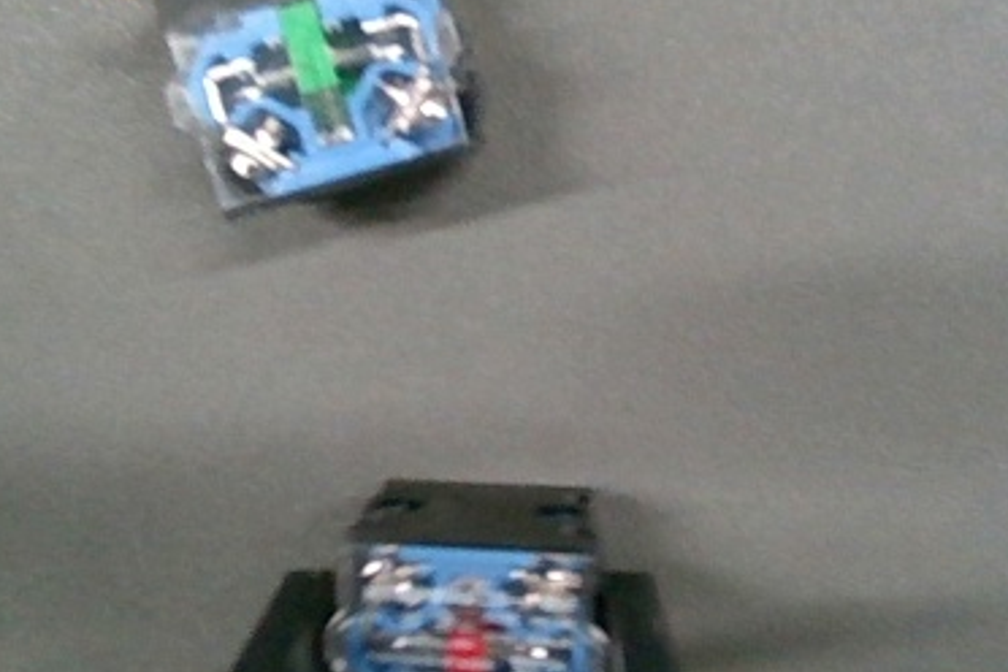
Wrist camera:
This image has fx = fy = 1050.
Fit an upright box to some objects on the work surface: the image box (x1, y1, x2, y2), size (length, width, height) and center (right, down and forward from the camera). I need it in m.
- black plastic part: [350, 480, 599, 555], [0.033, 0.005, 0.019], [-0.004, 0.025, 0.155] m

